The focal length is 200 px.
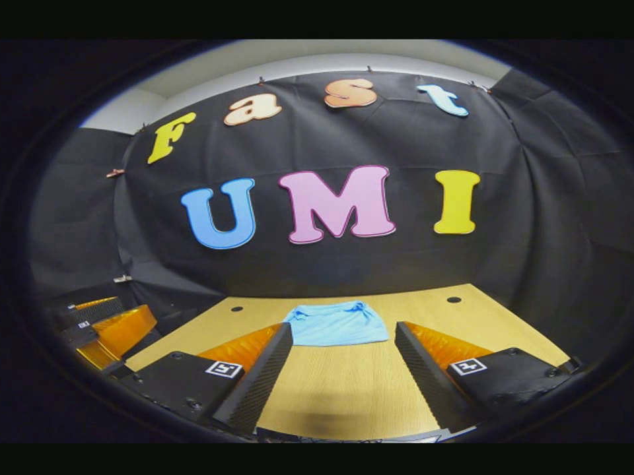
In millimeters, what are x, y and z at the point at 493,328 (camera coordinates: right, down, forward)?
(521, 300, 338)

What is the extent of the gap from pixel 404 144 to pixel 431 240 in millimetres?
413

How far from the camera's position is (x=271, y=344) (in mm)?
105

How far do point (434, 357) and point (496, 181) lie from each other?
84.8 centimetres

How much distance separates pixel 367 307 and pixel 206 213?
2.524ft

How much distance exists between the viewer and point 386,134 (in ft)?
1.77

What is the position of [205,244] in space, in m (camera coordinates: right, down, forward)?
(-0.486, 0.022, 0.762)

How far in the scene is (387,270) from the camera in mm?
732

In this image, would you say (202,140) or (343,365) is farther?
(202,140)

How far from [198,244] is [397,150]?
0.88 metres

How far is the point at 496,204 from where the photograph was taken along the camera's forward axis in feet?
1.76

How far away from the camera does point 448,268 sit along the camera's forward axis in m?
0.69

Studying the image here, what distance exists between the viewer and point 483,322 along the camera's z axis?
391 millimetres

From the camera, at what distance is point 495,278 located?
614 mm

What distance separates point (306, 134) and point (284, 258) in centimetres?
52.4

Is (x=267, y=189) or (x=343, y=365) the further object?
(x=267, y=189)

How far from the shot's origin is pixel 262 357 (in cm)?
8.8

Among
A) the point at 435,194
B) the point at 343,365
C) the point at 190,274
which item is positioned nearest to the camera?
the point at 343,365

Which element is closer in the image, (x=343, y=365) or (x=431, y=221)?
(x=343, y=365)

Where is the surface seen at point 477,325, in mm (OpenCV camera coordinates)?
(489, 300, 394)

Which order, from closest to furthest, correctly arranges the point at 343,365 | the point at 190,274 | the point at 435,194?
the point at 343,365, the point at 435,194, the point at 190,274

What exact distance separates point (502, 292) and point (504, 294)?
0.02m

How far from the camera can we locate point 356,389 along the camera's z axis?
11.96 inches
